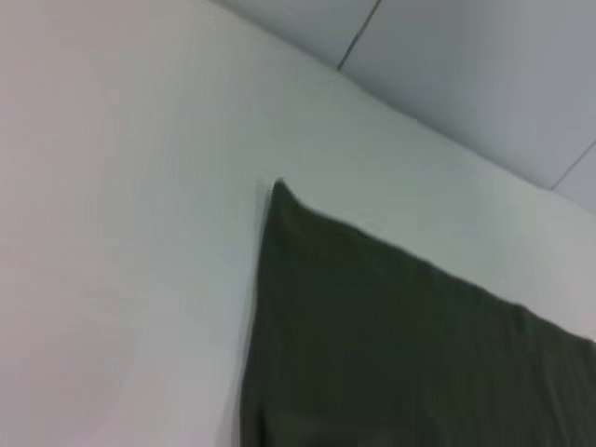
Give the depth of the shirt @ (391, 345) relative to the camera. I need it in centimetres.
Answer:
40.2
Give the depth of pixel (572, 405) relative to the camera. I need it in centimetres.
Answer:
46.1
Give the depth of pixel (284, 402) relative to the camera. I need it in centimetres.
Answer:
31.3
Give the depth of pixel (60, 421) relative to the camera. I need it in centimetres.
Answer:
24.9
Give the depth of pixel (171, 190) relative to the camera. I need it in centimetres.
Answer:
41.6
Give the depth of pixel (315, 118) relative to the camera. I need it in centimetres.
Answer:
65.4
